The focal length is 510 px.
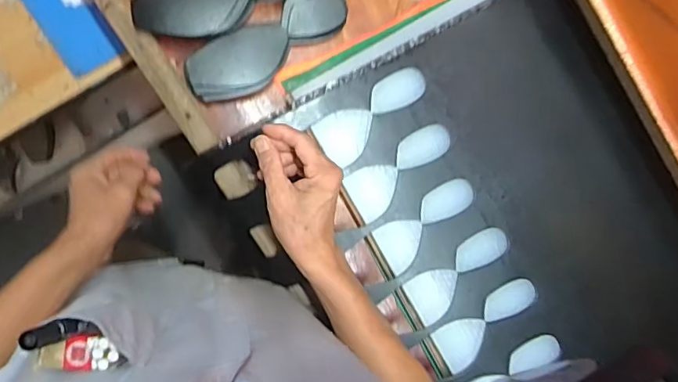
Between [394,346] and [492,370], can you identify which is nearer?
[394,346]

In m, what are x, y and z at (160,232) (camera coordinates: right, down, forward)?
(-0.531, 0.122, 1.505)

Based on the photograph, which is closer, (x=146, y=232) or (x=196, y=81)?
(x=196, y=81)

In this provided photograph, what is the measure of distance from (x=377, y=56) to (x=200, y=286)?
1.053 feet

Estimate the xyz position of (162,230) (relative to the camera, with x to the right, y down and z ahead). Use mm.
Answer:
(-525, 117, 1506)

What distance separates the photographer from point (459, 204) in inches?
24.02

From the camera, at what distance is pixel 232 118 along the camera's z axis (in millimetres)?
623

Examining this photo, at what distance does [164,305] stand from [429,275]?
304 millimetres

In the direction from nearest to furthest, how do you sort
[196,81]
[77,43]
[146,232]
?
[196,81] → [77,43] → [146,232]

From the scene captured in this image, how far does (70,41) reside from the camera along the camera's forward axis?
790mm

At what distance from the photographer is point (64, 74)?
797mm

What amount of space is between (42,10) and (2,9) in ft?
0.197

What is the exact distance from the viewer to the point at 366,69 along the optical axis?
22.96 inches

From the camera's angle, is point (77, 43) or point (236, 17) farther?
point (77, 43)

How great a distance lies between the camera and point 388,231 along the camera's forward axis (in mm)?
597

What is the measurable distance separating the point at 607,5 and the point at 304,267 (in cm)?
43.8

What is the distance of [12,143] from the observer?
121.9 centimetres

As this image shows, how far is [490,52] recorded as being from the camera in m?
0.605

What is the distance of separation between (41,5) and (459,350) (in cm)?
79.0

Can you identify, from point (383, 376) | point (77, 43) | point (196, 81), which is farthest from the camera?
point (77, 43)

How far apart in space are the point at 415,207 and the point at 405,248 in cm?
5.0

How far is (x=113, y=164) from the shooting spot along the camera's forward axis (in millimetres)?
574

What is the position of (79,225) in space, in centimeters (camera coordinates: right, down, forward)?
(-25.6, 3.4, 50.0)
